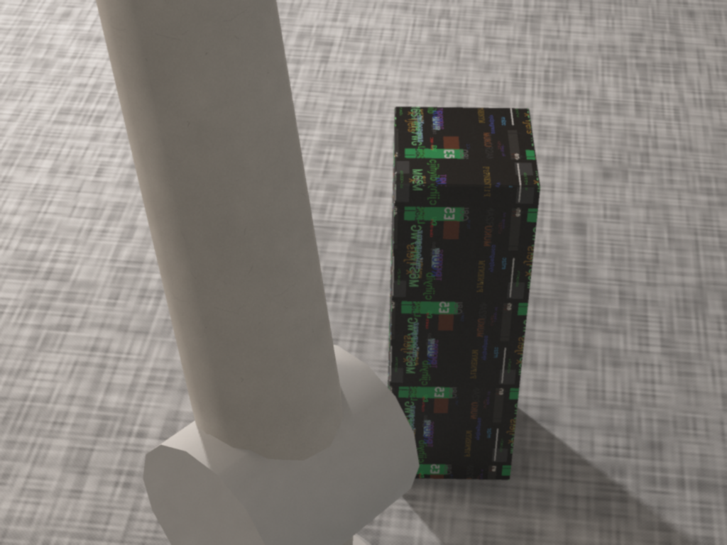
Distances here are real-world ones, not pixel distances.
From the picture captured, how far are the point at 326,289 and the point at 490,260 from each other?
25.6 centimetres

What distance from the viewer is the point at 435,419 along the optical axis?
803 mm

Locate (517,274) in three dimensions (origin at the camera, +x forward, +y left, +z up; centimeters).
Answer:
(73.7, -8.0, -0.1)

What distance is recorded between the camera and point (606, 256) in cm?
100.1

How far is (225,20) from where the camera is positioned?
517mm

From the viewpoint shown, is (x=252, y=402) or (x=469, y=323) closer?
(x=252, y=402)

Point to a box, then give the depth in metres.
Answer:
(461, 282), 0.740 metres

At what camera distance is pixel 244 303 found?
22.70 inches

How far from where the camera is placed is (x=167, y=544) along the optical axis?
0.795 metres

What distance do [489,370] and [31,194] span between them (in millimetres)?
434

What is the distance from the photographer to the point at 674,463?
846mm

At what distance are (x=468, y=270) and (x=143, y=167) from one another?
23.0cm

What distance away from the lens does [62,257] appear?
3.268ft

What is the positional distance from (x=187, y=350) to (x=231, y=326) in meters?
0.031

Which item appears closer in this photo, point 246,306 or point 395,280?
point 246,306

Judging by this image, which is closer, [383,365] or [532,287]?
[383,365]

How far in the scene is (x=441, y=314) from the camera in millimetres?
754

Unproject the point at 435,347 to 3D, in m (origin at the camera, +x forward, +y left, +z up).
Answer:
(0.769, -0.039, -0.041)
